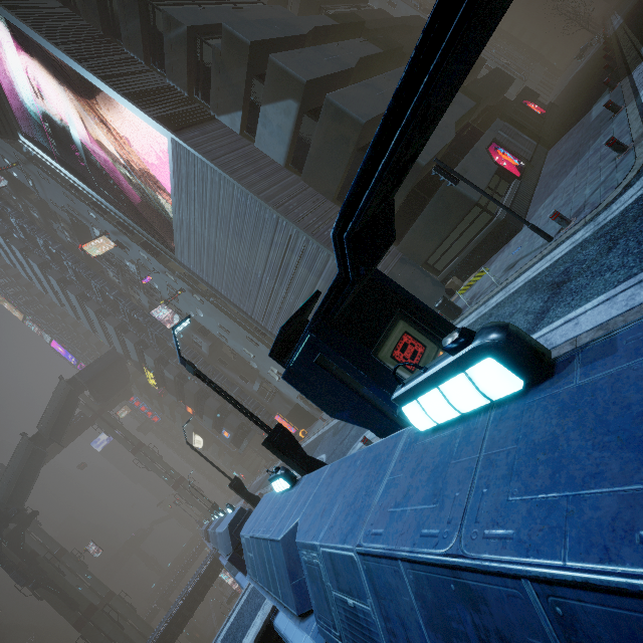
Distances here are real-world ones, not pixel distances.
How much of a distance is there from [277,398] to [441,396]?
1203 inches

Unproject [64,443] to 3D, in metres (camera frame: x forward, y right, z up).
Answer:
(54.53, -43.54, -20.70)

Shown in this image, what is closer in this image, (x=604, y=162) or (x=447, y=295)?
(x=604, y=162)

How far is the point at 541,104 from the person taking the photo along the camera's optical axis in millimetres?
27594

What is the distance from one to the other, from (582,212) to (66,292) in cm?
4860

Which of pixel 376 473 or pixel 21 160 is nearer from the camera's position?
pixel 376 473

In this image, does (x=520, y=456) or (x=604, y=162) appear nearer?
(x=520, y=456)

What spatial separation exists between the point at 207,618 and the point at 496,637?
102 meters

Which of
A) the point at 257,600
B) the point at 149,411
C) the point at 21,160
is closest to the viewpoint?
the point at 257,600

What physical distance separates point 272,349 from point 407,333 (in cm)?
225

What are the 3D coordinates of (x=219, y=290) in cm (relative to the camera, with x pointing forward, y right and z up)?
(2159, -685, 206)

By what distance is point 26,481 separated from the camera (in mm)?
36969

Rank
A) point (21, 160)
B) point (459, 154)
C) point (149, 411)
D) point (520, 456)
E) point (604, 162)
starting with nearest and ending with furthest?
point (520, 456) → point (604, 162) → point (459, 154) → point (21, 160) → point (149, 411)

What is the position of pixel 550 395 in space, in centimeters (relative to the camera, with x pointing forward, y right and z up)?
(176, 125, -40)

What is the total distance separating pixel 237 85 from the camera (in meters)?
15.0

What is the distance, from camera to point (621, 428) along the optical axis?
1273mm

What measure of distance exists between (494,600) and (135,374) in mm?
68941

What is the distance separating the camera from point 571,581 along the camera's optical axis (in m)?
1.09

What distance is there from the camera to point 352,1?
2819cm

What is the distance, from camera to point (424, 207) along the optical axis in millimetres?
14289

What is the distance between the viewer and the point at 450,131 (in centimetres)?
1545

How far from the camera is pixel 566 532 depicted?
46.8 inches

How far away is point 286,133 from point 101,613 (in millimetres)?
51403
